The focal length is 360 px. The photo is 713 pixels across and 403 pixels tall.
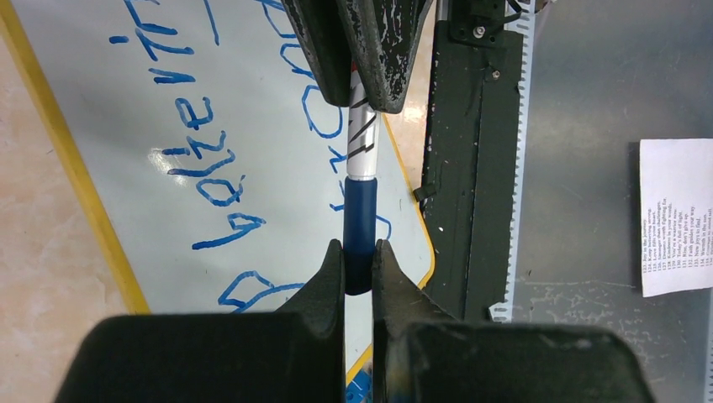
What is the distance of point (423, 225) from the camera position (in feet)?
1.24

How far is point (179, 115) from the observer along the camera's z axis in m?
0.18

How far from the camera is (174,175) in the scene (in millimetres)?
175

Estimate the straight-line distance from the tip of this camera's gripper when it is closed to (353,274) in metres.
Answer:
0.04

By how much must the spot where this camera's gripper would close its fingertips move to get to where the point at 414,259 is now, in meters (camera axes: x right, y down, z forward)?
(0.049, 0.035, 0.198)

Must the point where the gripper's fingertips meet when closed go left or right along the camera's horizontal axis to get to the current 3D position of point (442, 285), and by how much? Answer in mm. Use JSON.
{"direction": "right", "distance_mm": 93}

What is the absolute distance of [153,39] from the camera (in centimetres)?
18.3

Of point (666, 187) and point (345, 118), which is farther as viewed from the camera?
point (666, 187)

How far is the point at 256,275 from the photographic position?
19.9cm

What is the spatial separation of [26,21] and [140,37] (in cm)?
4.4

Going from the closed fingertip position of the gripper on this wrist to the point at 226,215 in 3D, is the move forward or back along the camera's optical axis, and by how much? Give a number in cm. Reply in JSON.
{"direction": "forward", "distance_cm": 4.4}

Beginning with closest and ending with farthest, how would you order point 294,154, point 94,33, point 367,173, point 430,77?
point 367,173, point 94,33, point 294,154, point 430,77

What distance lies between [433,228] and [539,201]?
0.485ft

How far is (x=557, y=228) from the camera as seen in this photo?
1.506ft

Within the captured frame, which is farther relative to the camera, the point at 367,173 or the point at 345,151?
the point at 345,151

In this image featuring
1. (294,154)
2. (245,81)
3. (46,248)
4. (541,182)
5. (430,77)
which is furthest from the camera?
(541,182)

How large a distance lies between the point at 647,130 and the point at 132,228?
0.61m

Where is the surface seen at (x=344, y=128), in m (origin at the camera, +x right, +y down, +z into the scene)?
(-0.015, -0.062, 0.306)

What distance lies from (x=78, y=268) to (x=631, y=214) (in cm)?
64.9

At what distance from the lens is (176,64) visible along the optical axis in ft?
0.62

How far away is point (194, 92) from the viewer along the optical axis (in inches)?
7.69

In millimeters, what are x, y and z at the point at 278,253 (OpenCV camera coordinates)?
(-50, 30, 216)

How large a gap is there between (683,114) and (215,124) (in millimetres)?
633

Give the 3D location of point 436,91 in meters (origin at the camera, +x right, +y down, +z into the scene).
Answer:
(0.086, -0.127, 0.418)

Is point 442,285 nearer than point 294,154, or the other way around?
point 294,154

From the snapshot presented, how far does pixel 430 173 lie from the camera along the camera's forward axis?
41.5cm

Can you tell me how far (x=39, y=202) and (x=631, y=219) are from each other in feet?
2.22
